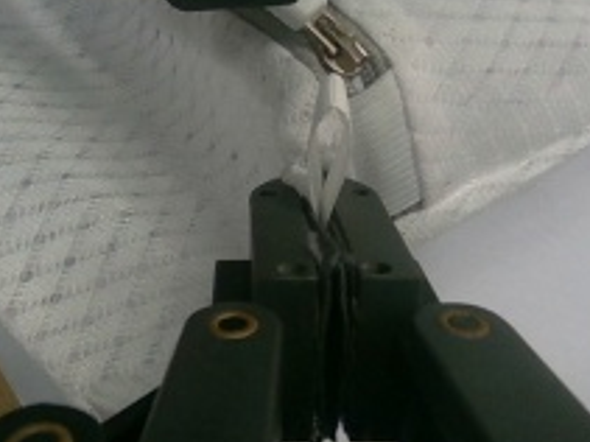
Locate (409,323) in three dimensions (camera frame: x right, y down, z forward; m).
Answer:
(0.013, 0.012, 0.073)

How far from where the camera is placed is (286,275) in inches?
3.09

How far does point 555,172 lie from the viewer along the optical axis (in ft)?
0.58

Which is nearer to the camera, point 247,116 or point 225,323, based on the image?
point 225,323

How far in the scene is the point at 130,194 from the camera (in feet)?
0.41

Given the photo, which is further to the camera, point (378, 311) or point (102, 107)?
point (102, 107)

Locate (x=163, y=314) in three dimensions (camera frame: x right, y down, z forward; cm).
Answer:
(-2.5, 1.8, 11.6)

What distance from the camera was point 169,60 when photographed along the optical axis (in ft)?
0.48

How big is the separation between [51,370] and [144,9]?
0.303 ft

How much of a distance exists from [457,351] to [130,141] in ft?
0.30

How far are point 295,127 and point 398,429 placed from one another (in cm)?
7.3

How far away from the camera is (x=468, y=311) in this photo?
7.4 centimetres

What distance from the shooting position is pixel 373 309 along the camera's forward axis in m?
0.08

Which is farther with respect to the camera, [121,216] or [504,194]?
[504,194]

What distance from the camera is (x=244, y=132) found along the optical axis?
0.455ft

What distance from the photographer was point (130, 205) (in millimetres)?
124

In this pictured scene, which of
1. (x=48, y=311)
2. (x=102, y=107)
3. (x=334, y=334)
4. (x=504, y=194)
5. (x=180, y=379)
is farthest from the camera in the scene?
(x=504, y=194)

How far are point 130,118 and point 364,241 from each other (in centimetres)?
7.8

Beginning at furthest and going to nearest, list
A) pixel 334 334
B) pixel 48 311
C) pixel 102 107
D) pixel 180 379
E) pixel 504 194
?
pixel 504 194
pixel 102 107
pixel 48 311
pixel 334 334
pixel 180 379

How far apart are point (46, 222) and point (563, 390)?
0.09m

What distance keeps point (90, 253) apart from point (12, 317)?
0.061 feet

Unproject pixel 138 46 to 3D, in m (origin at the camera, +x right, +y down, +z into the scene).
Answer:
(-0.039, -0.044, 0.147)

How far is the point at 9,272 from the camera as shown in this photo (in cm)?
10.4
